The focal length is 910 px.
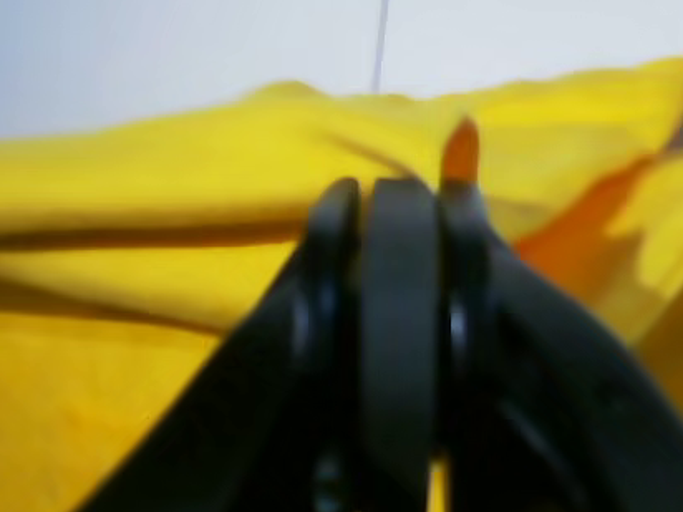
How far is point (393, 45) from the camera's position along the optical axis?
0.809 feet

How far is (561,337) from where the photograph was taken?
8.6cm

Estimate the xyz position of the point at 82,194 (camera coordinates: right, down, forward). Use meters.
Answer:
(-0.079, -0.018, 0.289)

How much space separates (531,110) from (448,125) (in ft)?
0.071

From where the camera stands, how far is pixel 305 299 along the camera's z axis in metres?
0.093

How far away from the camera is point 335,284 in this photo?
0.314 ft

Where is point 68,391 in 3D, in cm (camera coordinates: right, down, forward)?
(-9.1, 4.7, 31.4)

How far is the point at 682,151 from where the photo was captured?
196mm

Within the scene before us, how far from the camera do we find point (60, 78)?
33.3 cm

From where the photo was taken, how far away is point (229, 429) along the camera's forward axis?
0.256ft

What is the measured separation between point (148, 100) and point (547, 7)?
0.138 m

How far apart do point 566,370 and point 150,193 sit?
209 millimetres

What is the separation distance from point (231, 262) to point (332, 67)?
0.062 m

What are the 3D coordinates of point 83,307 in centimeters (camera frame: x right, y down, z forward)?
(-8.5, 1.8, 31.1)

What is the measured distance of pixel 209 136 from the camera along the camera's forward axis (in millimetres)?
272

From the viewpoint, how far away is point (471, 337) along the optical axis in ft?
0.294
